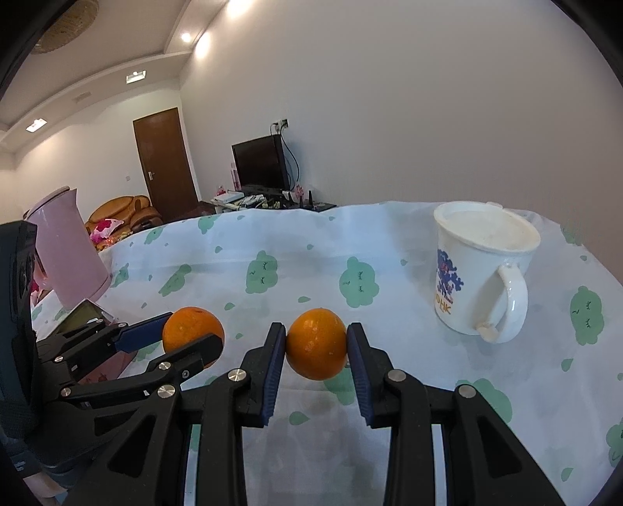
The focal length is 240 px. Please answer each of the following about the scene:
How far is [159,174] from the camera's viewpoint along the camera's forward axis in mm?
3337

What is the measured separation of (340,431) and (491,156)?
1.12m

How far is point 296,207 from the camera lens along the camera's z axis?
158.0 centimetres

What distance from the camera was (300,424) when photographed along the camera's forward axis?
0.14m

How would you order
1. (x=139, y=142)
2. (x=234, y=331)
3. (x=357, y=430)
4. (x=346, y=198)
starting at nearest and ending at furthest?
(x=357, y=430) < (x=234, y=331) < (x=346, y=198) < (x=139, y=142)

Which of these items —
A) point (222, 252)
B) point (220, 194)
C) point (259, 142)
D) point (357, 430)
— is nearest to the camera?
point (357, 430)

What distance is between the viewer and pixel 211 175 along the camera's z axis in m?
3.11

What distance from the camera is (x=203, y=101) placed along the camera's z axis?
7.825 ft

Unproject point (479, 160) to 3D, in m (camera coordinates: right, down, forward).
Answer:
(0.721, -0.467, 0.783)

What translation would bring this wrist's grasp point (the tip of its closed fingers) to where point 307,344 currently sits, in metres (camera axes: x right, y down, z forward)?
(-0.004, 0.002, -0.014)

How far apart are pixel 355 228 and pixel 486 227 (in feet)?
0.53

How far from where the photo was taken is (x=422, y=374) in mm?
158

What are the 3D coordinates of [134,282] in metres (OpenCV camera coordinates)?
(-0.325, 0.028, 0.346)

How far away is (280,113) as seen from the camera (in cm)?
154.9

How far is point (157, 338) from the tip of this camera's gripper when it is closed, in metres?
0.12

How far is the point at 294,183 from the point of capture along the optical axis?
5.872ft

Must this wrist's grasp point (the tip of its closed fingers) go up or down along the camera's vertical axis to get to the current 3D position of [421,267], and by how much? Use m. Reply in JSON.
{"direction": "up", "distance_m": 0.036}

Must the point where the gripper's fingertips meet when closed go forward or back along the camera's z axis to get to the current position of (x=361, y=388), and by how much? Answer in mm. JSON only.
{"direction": "back", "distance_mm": 48}

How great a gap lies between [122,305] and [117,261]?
0.540ft

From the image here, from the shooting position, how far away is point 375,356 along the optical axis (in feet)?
0.29

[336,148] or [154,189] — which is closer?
[336,148]

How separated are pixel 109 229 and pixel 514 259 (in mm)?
3836

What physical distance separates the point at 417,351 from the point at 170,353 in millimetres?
180

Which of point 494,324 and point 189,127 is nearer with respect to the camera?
point 494,324

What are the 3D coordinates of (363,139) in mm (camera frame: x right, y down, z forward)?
(277, -713, 1189)

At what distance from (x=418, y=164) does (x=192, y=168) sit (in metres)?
4.01

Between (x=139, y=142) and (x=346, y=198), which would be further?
(x=139, y=142)
